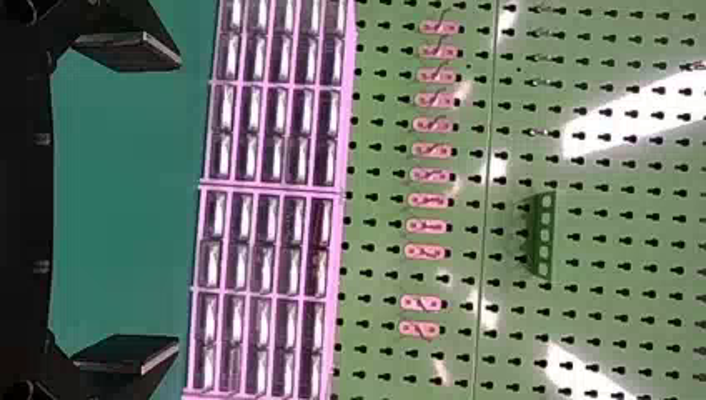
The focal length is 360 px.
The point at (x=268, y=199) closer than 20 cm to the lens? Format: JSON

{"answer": false}

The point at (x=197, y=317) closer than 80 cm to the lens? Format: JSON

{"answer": true}

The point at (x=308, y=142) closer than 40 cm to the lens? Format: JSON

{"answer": false}

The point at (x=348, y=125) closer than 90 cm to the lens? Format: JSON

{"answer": true}

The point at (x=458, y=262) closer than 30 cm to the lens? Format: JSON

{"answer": false}

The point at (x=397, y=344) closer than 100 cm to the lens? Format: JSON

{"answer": true}

